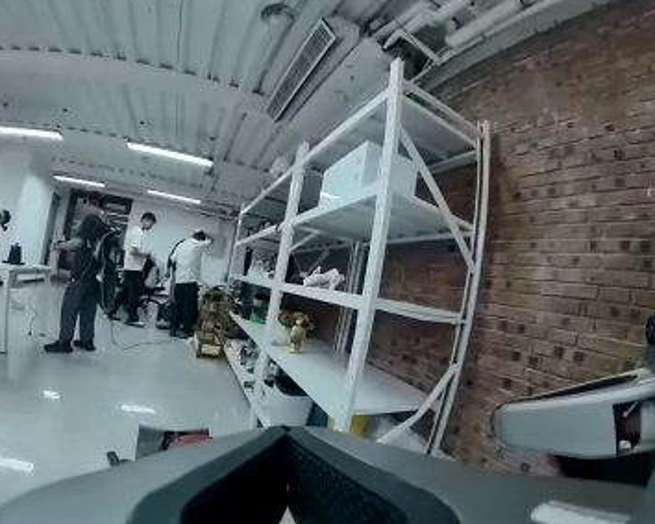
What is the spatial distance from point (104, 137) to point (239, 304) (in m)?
3.55

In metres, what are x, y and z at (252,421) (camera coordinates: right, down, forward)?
(-0.486, 1.071, 1.644)

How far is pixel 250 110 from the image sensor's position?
2659 mm

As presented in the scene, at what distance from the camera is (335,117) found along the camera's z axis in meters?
2.42

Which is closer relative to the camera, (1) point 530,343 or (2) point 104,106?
(1) point 530,343

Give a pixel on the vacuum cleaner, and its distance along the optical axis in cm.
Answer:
(182, 437), 74.6 cm

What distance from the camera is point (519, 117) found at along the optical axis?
1.23 m

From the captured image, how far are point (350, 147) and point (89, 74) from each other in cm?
260.9

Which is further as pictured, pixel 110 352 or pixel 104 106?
pixel 104 106

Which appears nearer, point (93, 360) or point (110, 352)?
point (93, 360)

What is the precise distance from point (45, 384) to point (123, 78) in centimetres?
274.4

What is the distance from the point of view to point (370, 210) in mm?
1269

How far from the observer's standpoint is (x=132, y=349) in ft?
8.13

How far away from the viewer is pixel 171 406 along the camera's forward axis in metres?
1.60

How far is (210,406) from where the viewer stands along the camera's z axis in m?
1.78

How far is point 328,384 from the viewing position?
1209 mm

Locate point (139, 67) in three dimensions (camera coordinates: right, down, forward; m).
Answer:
(-1.702, -1.932, 2.062)

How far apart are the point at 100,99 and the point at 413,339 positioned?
164.54 inches
